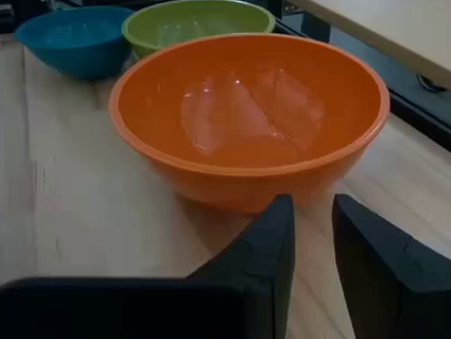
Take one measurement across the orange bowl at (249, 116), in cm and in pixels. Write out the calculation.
True size ≈ 18.2 cm
Opposite edges: (116, 130), (388, 116)
Size in pixels = √((388 - 116)² + (130 - 116)²) = 272 px
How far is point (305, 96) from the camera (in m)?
0.354
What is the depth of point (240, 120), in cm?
36.8
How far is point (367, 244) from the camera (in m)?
0.076
